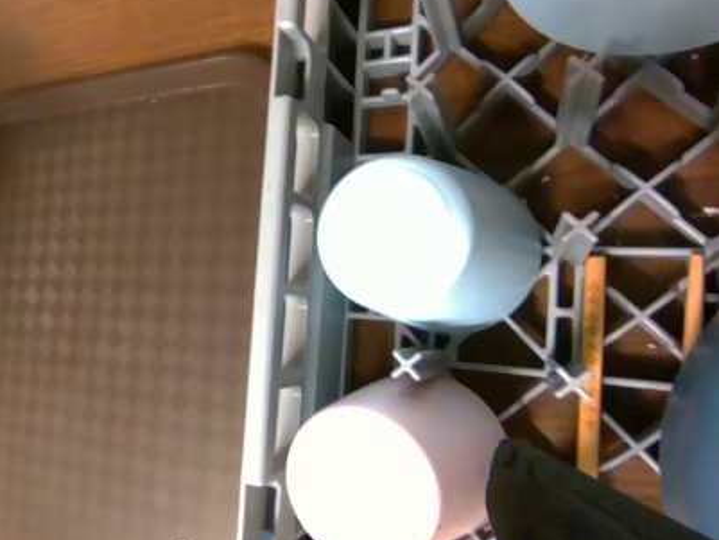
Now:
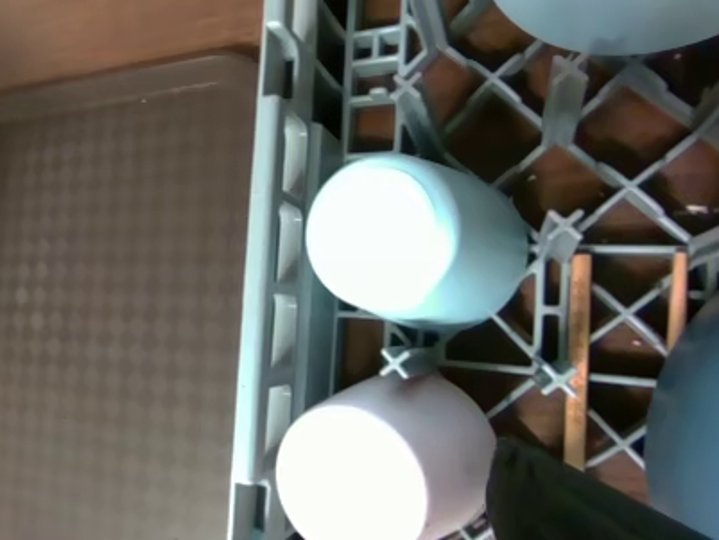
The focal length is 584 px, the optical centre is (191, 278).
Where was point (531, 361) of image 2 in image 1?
[544, 364]
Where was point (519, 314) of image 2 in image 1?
[531, 317]
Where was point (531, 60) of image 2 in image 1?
[545, 60]
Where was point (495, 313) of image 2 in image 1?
[508, 315]
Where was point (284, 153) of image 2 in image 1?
[295, 153]
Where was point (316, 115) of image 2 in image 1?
[327, 116]
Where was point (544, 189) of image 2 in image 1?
[558, 190]
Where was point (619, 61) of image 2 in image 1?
[635, 62]
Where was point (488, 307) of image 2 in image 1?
[501, 309]
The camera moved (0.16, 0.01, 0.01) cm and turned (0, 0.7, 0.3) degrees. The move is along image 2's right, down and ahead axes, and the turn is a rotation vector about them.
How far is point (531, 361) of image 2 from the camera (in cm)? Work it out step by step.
Same point in image 1: (544, 364)
Lens distortion: small
Corrected for the turn = (544, 364) rotated by (0, -0.7, -0.3) degrees = (535, 362)
Parallax in x = 535 − 531 = 4 px, too small to triangulate
Depth by eye ≈ 26.2 cm
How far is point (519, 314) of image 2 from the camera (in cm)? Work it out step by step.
Same point in image 1: (531, 317)
Lens distortion: small
Corrected for the turn = (531, 317) rotated by (0, -0.7, -0.3) degrees = (522, 315)
Parallax in x = 522 − 519 = 3 px, too small to triangulate
Depth by eye ≈ 26.7 cm
